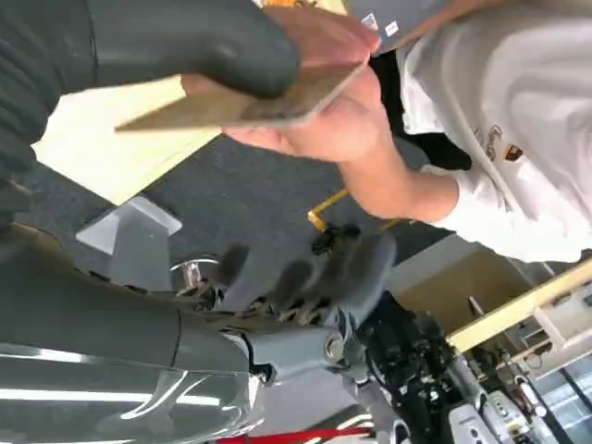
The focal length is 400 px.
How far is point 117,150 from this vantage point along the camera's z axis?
0.51 m

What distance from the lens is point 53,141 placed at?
1.551ft

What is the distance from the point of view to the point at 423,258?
2.96m

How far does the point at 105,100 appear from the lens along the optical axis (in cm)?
45.7

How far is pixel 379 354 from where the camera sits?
184.5 centimetres

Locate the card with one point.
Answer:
(236, 105)

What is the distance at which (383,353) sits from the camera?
184.2 cm

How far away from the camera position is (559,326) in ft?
7.87

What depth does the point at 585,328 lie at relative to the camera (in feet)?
7.74
